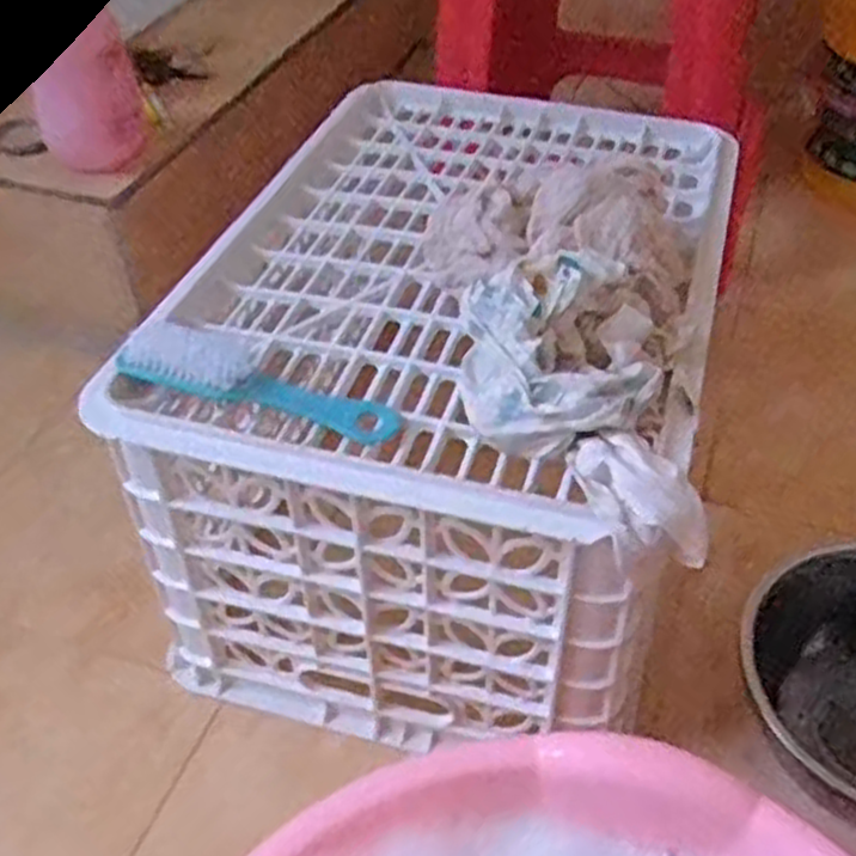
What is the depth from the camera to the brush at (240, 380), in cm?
51.9
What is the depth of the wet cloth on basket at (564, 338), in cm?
53.1
